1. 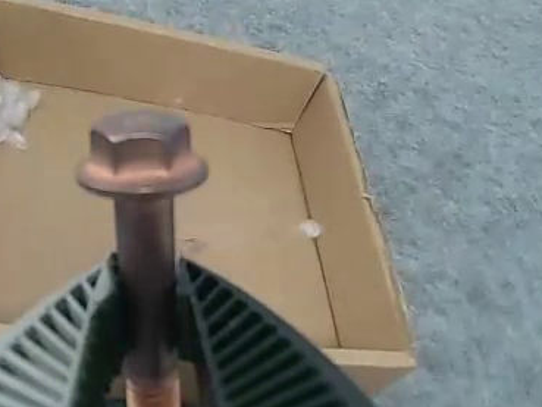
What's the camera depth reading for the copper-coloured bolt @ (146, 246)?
Close to 11 cm.
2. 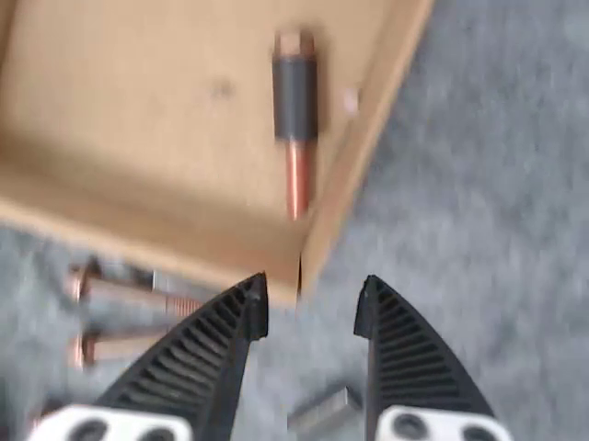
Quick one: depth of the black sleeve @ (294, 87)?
Looks like 17 cm.
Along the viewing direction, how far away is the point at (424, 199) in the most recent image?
It's 19 cm away.
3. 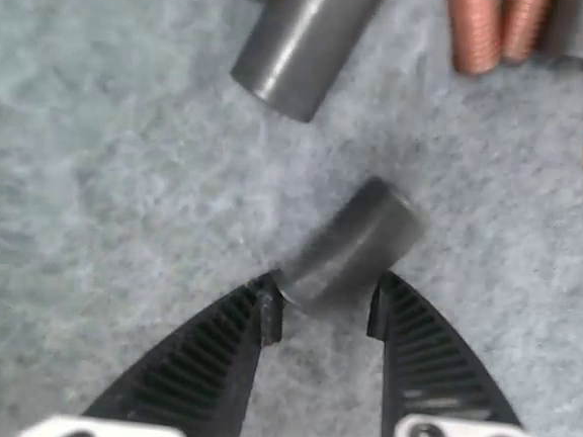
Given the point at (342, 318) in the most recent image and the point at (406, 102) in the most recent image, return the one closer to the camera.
The point at (406, 102) in the most recent image, by the look of it.
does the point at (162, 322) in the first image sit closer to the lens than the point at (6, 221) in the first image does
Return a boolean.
true
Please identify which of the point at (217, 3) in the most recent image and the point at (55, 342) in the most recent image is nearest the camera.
Going with the point at (217, 3) in the most recent image.
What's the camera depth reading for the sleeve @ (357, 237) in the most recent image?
Maybe 10 cm.
